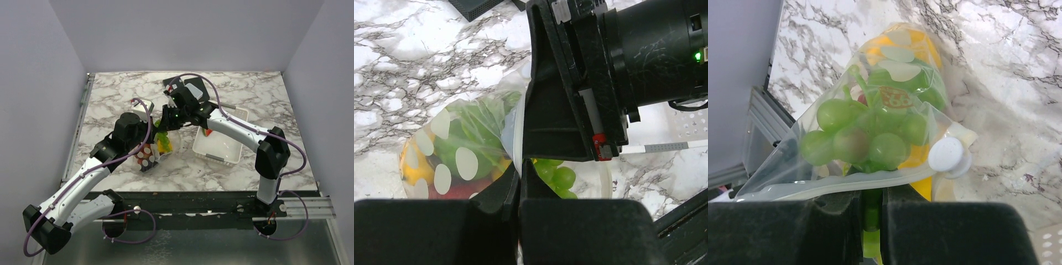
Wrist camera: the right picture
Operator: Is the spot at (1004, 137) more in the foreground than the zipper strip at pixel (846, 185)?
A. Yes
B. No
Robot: B. No
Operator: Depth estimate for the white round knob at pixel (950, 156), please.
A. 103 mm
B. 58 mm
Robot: A. 103 mm
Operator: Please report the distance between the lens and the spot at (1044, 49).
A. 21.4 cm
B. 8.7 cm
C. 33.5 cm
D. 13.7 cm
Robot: A. 21.4 cm
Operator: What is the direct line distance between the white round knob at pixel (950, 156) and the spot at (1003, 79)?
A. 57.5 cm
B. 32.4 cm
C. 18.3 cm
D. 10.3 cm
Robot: C. 18.3 cm
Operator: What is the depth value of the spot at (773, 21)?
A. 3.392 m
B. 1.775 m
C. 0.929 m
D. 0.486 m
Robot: D. 0.486 m
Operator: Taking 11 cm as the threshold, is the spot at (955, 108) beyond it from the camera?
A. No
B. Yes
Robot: B. Yes
